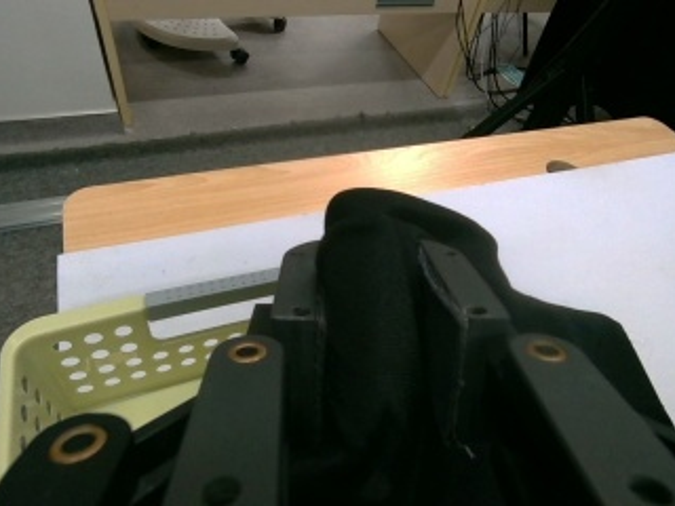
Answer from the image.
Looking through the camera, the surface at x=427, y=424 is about 8.3 centimeters away.
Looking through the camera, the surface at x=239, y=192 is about 44.7 centimeters away.
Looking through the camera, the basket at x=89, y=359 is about 24.5 centimeters away.
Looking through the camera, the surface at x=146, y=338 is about 25.3 centimeters away.
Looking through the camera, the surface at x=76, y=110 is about 125.9 centimeters away.
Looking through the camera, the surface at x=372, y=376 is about 8.4 centimeters away.
